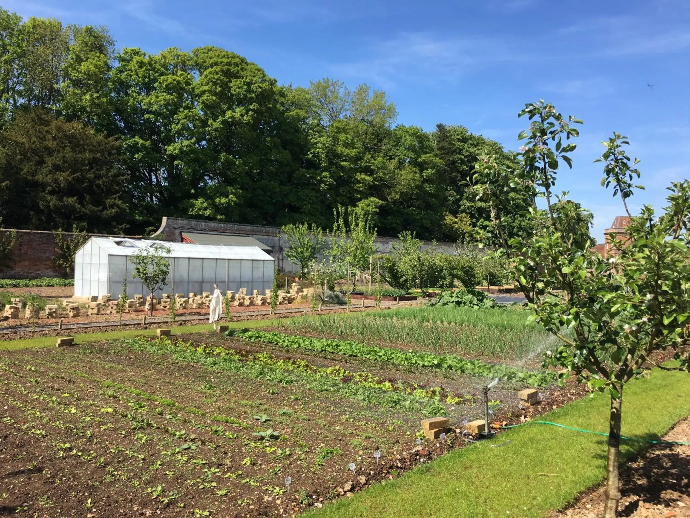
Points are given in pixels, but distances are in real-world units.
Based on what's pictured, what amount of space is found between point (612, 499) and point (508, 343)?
748 cm

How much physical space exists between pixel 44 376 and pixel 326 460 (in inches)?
240

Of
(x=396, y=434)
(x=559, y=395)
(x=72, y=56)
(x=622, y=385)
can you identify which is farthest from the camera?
(x=72, y=56)

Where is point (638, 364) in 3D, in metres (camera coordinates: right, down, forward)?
(2.41, 0.86, 4.06)

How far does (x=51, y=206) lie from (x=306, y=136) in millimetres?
21614

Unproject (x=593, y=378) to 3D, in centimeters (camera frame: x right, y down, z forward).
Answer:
(184, 89, 368)

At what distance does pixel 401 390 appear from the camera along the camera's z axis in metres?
8.13

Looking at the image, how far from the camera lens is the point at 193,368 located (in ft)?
31.8

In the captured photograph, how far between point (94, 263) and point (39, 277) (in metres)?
8.26

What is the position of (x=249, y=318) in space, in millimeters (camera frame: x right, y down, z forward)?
(-3561, 2198, 18453)

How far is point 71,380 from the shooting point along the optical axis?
27.3 ft

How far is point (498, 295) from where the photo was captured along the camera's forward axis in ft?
96.9

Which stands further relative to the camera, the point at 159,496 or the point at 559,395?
the point at 559,395

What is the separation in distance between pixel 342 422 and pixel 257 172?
35574mm

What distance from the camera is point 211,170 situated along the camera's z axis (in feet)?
121

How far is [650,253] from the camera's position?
130 inches

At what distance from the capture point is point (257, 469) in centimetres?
493

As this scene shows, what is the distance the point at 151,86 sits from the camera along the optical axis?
37531 millimetres

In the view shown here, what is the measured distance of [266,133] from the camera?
41.1 metres

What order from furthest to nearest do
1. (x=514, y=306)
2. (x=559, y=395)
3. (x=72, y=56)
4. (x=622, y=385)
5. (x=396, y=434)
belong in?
(x=72, y=56) > (x=514, y=306) > (x=559, y=395) > (x=396, y=434) > (x=622, y=385)

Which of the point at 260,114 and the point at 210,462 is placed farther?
the point at 260,114

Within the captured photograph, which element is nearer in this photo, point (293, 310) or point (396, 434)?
point (396, 434)

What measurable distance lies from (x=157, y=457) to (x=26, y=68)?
129 feet
